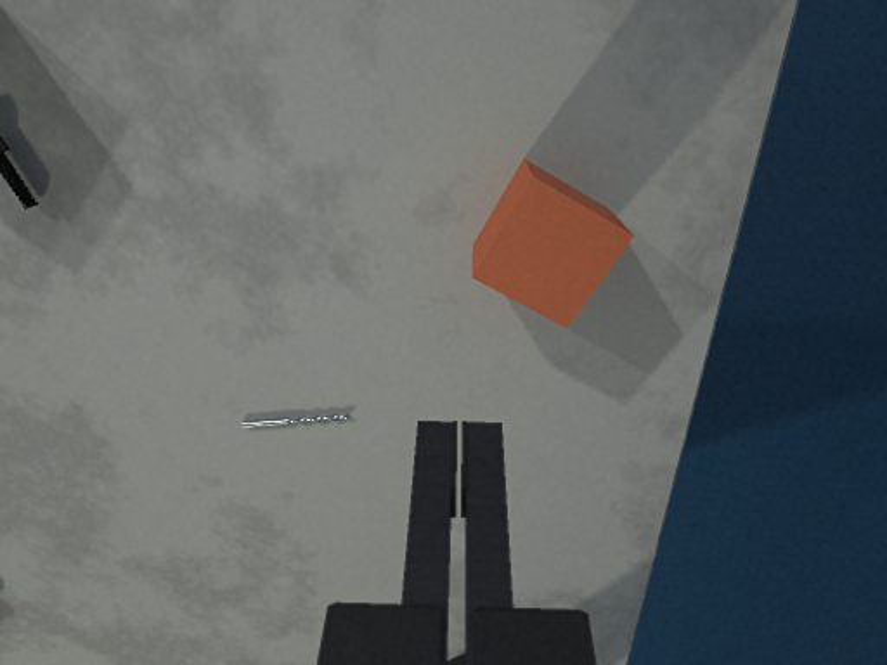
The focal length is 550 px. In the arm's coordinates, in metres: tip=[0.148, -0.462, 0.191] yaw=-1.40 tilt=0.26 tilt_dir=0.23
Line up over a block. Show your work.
Block: at (548, 245)
Spot straight below the gripper: (467, 254)
Gap right in the picture ≈ 0.027 m
Gap up in the picture ≈ 0.017 m
Picture right, in the arm's axes = (cos(yaw), sin(yaw)) = (cos(-1.40), sin(-1.40)) = (0.170, -0.985)
Picture up, in the arm's axes = (-sin(yaw), cos(yaw)) = (0.985, 0.170)
Move = gap right · picture right + gap up · picture up = 0.027 · (0.170, -0.985) + 0.017 · (0.985, 0.170) = (0.021, -0.024) m
New position = tip + move = (0.148, -0.462) + (0.021, -0.024) = (0.169, -0.486) m
Length of the move = √(0.021² + (-0.024)²) = 0.032 m
Lined up already (within 0.02 m)? 0.032 ≥ 0.02, so no
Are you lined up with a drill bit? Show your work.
Drill bit: at (291, 421)
Spot straight below the gripper: (467, 254)
Gap right in the picture ≈ -0.084 m
Gap up in the picture ≈ -0.086 m
Picture right, in the arm's axes = (cos(yaw), sin(yaw)) = (cos(-1.40), sin(-1.40)) = (0.170, -0.985)
Picture up, in the arm's axes = (-sin(yaw), cos(yaw)) = (0.985, 0.170)
Move = gap right · picture right + gap up · picture up = -0.084 · (0.170, -0.985) + (-0.086) · (0.985, 0.170) = (-0.099, 0.068) m
New position = tip + move = (0.148, -0.462) + (-0.099, 0.068) = (0.049, -0.394) m
Length of the move = √((-0.099)² + 0.068²) = 0.120 m
Lined up (within 0.02 m)? 0.120 ≥ 0.02, so no
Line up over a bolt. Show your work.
Bolt: at (14, 179)
Spot straight below the gripper: (467, 254)
Gap right in the picture ≈ -0.181 m
Gap up in the picture ≈ 0.030 m
Picture right, in the arm's axes = (cos(yaw), sin(yaw)) = (cos(-1.40), sin(-1.40)) = (0.170, -0.985)
Picture up, in the arm's axes = (-sin(yaw), cos(yaw)) = (0.985, 0.170)
Move = gap right · picture right + gap up · picture up = -0.181 · (0.170, -0.985) + 0.030 · (0.985, 0.170) = (-0.001, 0.183) m
New position = tip + move = (0.148, -0.462) + (-0.001, 0.183) = (0.147, -0.279) m
Length of the move = √((-0.001)² + 0.183²) = 0.183 m
Lined up already (within 0.02 m)? 0.183 ≥ 0.02, so no
